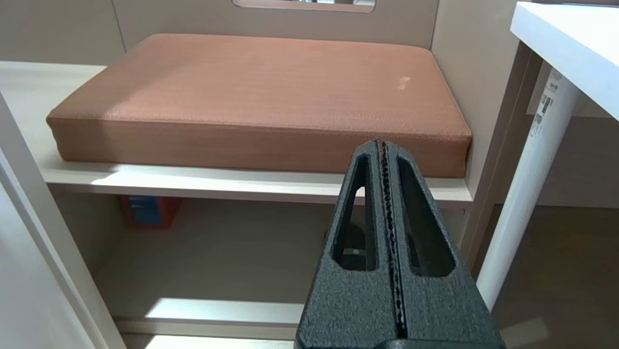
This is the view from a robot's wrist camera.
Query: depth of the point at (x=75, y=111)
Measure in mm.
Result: About 631 millimetres from the camera.
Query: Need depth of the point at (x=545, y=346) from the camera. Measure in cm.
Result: 81.4 centimetres from the camera.
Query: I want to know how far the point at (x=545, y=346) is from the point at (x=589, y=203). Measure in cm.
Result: That's roughly 64.0 centimetres.
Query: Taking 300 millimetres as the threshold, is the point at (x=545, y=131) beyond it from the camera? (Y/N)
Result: Y
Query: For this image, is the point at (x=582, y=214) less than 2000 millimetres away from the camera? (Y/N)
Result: Y
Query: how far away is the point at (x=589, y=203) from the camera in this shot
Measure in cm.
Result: Roughly 121.5 centimetres from the viewpoint.
